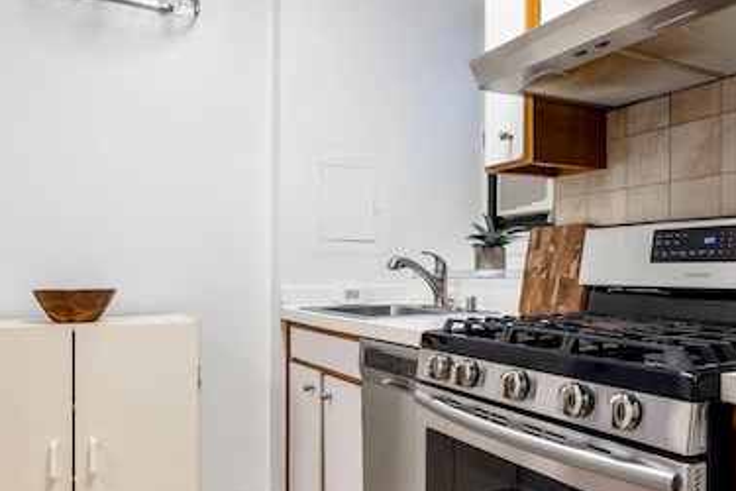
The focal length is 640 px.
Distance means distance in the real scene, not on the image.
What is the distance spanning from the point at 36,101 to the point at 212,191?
683 millimetres

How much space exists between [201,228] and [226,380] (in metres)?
0.62

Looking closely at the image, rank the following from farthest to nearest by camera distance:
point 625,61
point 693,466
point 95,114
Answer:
point 95,114 > point 625,61 > point 693,466

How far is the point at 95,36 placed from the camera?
2443 mm

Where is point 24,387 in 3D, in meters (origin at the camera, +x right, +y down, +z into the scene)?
(-1.01, 0.42, 1.94)

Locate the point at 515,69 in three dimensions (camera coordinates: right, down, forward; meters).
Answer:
(0.38, -0.45, 1.62)

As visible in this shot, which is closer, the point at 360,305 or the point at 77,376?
the point at 77,376

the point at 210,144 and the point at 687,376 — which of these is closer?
the point at 687,376

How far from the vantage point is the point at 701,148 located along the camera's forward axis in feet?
5.42

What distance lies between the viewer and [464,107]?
3.03 metres

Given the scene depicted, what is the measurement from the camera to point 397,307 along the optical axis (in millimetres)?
2627

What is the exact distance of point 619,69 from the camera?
5.27ft

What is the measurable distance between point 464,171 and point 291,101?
90 cm

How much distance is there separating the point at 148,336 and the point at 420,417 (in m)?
1.00

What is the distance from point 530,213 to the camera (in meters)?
2.83

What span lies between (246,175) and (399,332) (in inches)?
49.5

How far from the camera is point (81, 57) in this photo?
2.43 meters

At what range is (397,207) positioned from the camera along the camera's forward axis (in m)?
2.85

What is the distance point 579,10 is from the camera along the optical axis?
138 cm

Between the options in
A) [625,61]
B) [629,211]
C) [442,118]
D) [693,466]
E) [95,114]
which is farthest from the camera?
[442,118]

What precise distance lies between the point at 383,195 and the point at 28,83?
1.40 metres

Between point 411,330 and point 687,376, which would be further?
point 411,330

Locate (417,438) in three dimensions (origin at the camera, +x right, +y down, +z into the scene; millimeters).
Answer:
(126, 486, 1581)
